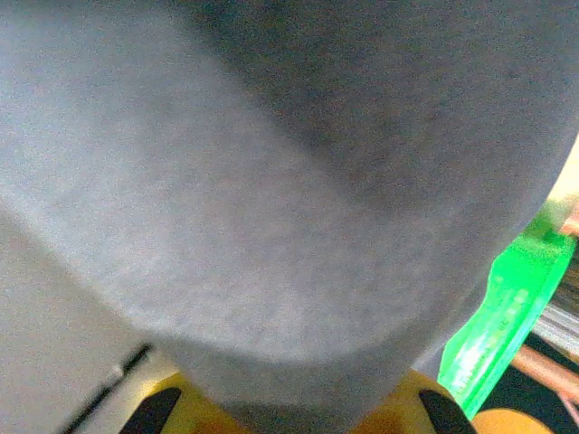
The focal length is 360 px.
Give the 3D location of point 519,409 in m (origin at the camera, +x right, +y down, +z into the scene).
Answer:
(0.391, 0.321, 0.598)

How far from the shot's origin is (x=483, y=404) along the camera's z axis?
1.998 ft

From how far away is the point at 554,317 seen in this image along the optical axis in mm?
632

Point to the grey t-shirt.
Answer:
[271,181]

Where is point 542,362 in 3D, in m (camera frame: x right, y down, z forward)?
(0.450, 0.253, 0.626)

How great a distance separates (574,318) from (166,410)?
2.543 feet

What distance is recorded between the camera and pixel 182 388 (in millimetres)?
64

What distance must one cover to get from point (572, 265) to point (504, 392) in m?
0.250

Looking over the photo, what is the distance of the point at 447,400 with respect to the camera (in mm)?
61

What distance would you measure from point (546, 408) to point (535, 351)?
0.091 metres

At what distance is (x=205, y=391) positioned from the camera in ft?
0.210

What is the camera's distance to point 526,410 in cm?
59.6

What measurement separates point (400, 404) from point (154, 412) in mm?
40

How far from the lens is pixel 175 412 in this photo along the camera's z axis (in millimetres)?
57

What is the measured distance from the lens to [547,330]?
2.095 ft
